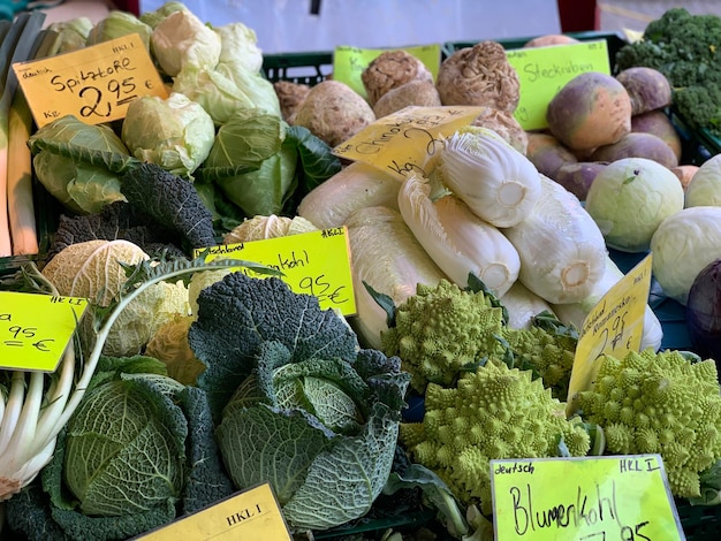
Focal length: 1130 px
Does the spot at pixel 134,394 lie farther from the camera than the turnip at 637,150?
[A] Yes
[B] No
[B] No
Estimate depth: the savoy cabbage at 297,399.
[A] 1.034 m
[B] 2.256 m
[A] 1.034 m
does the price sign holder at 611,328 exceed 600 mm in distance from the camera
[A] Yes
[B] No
[A] Yes
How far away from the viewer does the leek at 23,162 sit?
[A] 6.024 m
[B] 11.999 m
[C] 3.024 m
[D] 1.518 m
[D] 1.518 m
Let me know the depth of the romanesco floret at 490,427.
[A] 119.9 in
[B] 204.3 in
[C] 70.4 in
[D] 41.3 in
[D] 41.3 in
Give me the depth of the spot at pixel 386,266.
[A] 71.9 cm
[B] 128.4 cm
[B] 128.4 cm
